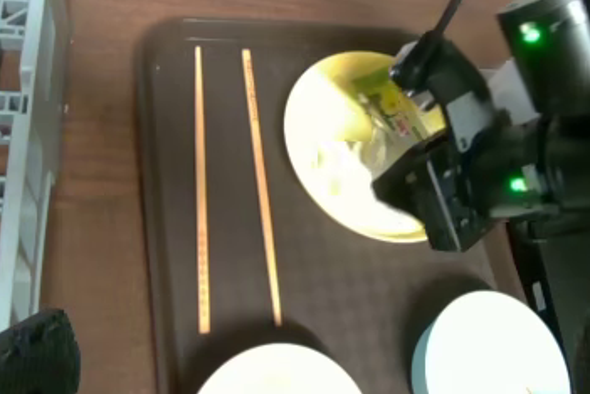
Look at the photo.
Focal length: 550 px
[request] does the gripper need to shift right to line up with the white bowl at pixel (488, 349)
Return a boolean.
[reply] True
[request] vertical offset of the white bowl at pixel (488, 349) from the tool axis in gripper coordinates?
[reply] Down 25.6 centimetres
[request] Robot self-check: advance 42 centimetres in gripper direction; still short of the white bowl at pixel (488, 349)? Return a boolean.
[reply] False
